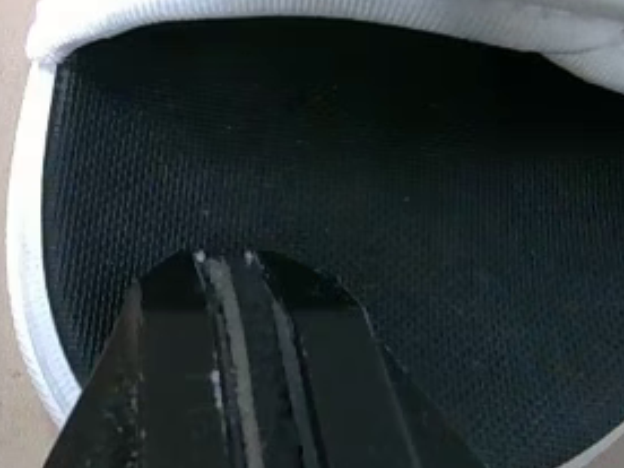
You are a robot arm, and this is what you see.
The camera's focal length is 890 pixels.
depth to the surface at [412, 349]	0.11 meters
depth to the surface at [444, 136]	0.12 meters
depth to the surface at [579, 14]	0.11 meters
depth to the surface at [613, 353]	0.12 meters
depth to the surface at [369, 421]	0.07 meters
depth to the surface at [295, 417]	0.06 meters
